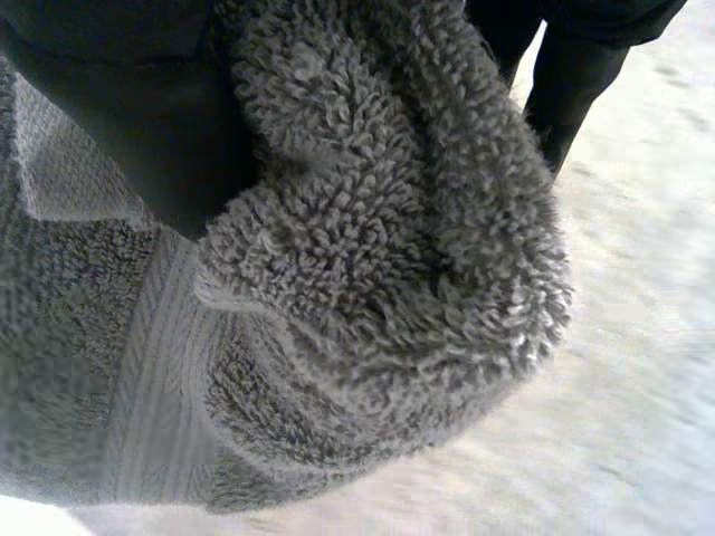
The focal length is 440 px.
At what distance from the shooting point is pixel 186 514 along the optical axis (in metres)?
0.42

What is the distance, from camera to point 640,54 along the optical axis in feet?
1.85

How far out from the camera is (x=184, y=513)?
42.4 centimetres

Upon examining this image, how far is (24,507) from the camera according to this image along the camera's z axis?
387 mm
